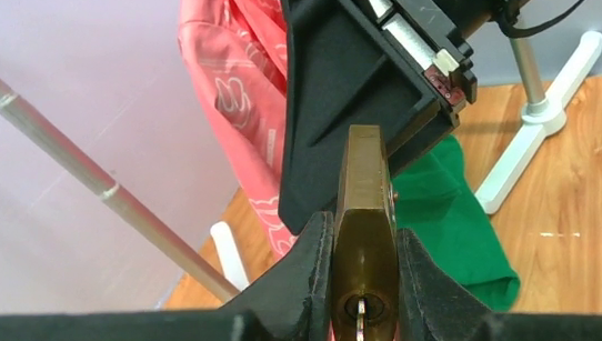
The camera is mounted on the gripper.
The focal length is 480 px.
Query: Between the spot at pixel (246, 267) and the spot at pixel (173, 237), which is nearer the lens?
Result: The spot at pixel (173, 237).
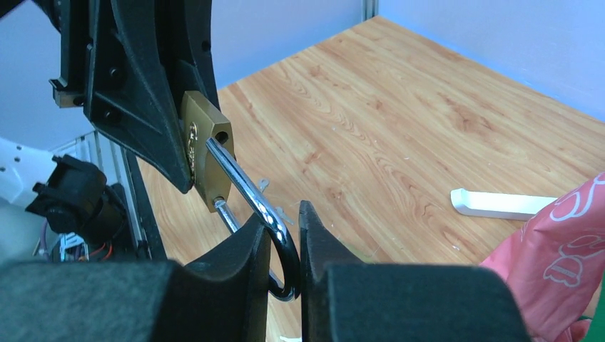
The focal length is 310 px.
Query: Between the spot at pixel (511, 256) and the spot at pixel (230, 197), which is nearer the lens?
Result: The spot at pixel (511, 256).
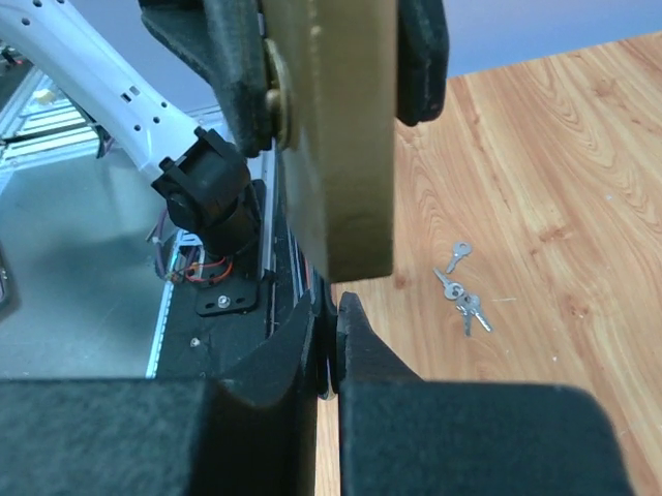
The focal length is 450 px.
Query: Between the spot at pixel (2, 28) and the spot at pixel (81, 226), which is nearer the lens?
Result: The spot at pixel (2, 28).
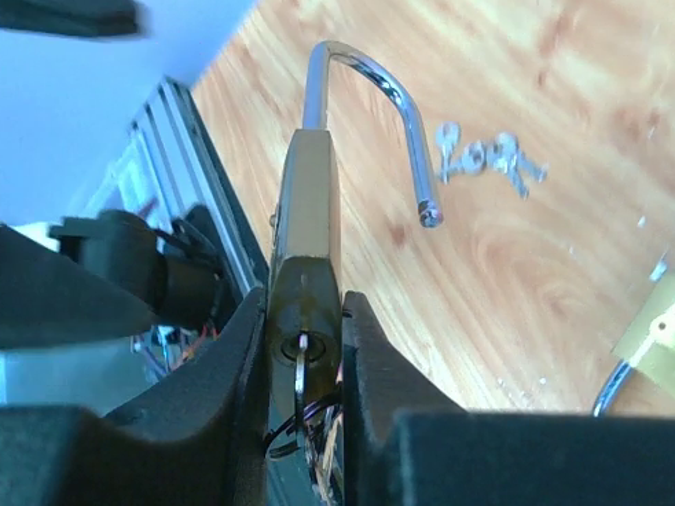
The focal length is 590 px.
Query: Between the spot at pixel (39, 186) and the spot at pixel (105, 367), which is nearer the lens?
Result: The spot at pixel (105, 367).
